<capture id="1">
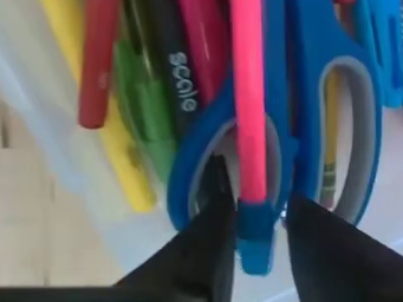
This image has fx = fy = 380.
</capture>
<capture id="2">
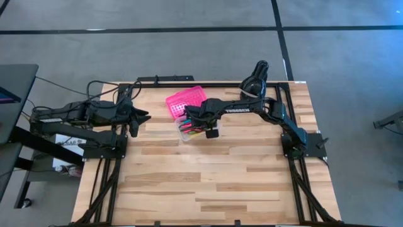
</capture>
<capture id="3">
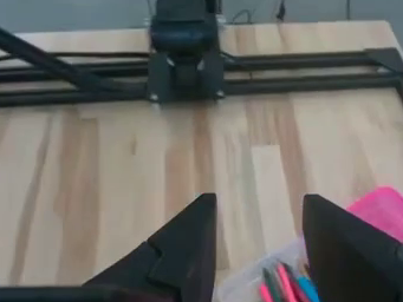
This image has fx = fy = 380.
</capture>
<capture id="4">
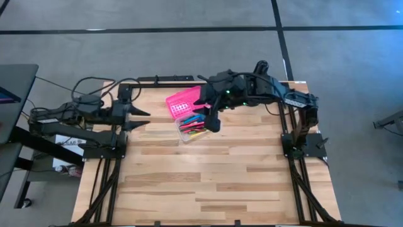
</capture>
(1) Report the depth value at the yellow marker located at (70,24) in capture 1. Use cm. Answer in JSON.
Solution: {"estimate_cm": 10.8}
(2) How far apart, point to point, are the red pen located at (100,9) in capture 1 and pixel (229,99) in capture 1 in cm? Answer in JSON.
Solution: {"estimate_cm": 4.0}
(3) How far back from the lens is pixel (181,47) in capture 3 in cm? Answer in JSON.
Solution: {"estimate_cm": 54.9}
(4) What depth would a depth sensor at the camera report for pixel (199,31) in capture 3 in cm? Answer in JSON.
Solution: {"estimate_cm": 53.5}
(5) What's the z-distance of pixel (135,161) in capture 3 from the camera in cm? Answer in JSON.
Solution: {"estimate_cm": 58.0}
